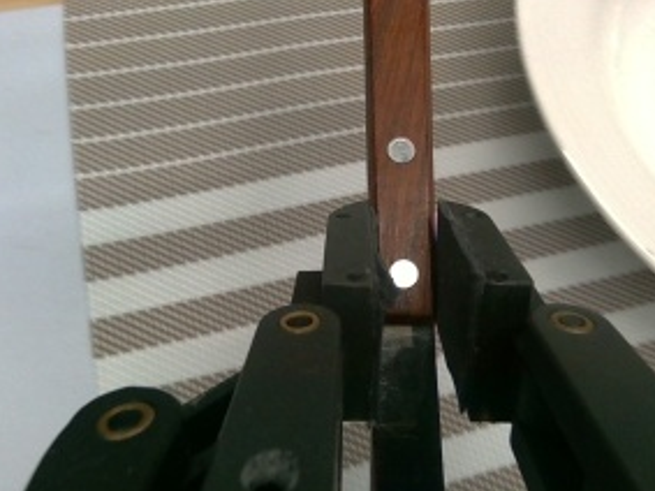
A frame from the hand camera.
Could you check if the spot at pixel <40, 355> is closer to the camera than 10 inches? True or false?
true
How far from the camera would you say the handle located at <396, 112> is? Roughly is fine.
It's 4 inches away.
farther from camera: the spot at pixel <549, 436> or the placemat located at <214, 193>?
The placemat located at <214, 193>, it's more distant.
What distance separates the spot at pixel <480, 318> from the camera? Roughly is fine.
Somewhere near 3 inches.
